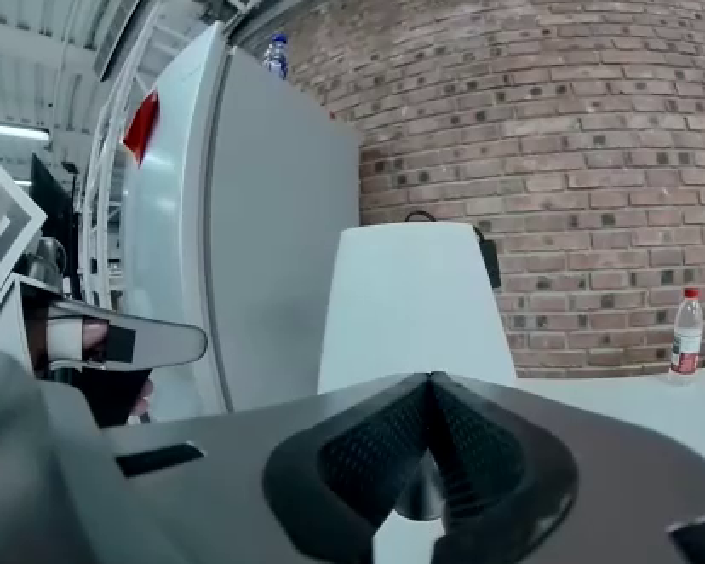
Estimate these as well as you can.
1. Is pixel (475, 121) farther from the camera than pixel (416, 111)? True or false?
False.
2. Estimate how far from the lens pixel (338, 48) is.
33.8 in.
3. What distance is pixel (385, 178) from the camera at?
31.7 in.
